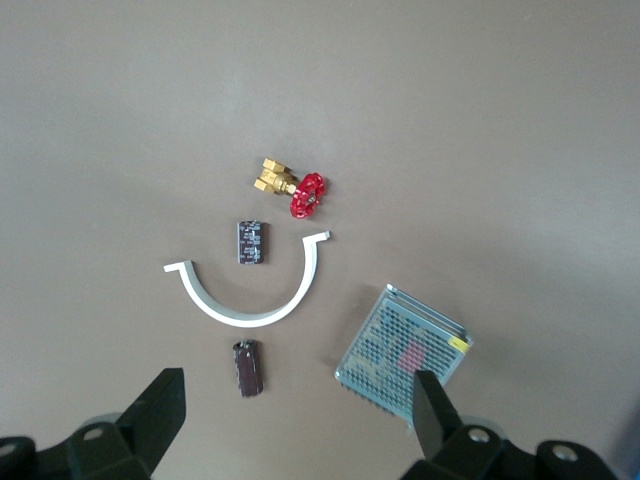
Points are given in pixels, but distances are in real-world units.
how far between pixel (387, 110) and pixel (173, 66)
Answer:
24.9 cm
Give me the depth of pixel (474, 192).
Answer:
41.1 cm
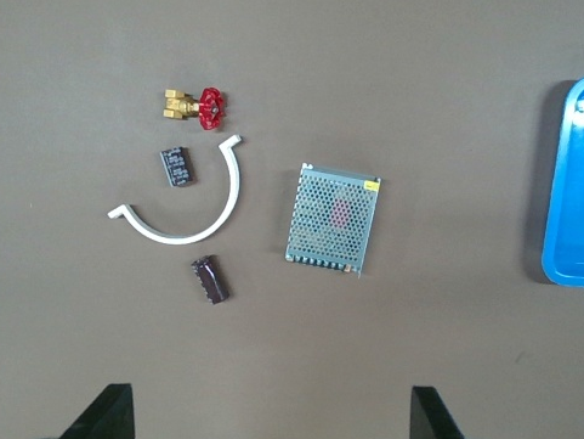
how far between pixel (327, 326) and pixel (228, 97)
Answer:
33.3 cm
Give me the depth of pixel (57, 209).
Answer:
64.2 cm
